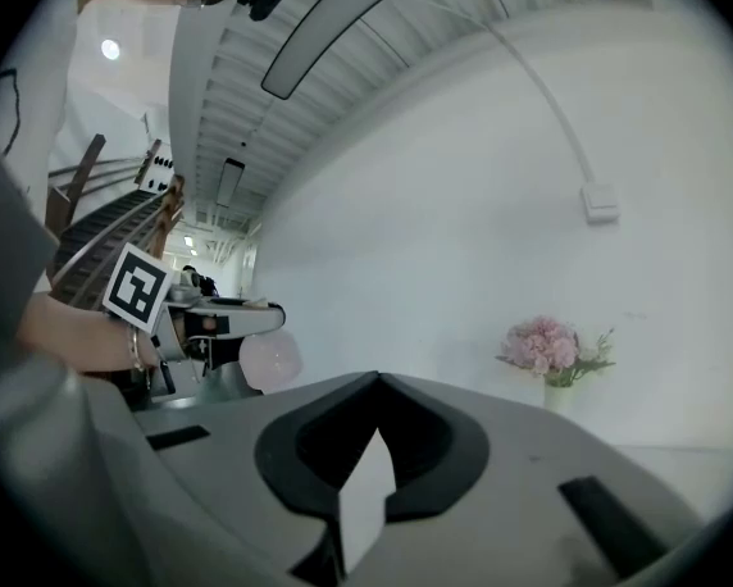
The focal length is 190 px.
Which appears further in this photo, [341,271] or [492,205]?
[341,271]

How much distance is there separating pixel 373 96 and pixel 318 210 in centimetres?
95.0

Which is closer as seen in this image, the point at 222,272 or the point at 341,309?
the point at 341,309

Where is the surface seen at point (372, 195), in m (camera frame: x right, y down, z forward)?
(0.025, -0.475, 0.863)

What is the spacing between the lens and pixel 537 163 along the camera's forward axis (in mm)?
363

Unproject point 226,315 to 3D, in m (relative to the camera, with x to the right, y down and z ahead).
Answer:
(-0.142, 0.025, 0.174)

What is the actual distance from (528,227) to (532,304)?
20.7 cm

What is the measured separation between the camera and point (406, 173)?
0.72 m

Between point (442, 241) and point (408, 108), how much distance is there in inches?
32.17

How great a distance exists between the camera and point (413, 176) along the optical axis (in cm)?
69.2

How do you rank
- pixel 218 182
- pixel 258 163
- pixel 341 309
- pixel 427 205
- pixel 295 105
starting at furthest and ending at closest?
1. pixel 218 182
2. pixel 258 163
3. pixel 295 105
4. pixel 341 309
5. pixel 427 205

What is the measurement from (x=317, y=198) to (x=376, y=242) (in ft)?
2.63

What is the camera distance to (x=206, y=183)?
2.22 meters

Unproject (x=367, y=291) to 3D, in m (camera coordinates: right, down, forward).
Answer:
(0.003, -0.008, 0.824)

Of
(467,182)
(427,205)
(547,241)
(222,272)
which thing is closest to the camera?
(547,241)

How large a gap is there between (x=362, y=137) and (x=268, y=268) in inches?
61.60

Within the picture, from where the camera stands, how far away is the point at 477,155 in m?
0.50

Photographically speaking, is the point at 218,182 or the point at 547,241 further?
the point at 218,182

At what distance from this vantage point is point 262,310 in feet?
0.65

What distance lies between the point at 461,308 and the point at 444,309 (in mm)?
58

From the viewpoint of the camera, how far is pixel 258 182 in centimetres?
232.2

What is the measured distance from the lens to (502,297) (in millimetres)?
447

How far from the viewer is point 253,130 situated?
1374 millimetres
